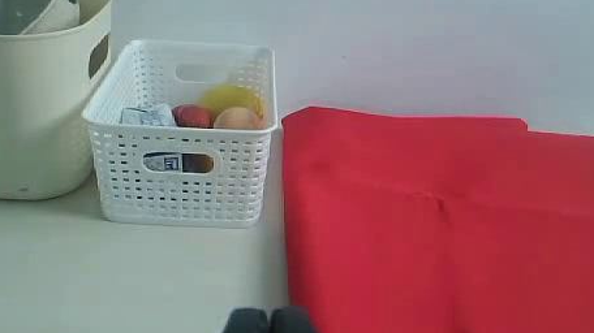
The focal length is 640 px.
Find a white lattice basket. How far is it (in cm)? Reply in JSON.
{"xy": [155, 72], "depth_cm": 66.0}
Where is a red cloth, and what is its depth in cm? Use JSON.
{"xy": [485, 267], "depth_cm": 47.0}
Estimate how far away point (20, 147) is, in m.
0.501
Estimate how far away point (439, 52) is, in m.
0.664
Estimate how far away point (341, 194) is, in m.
0.543
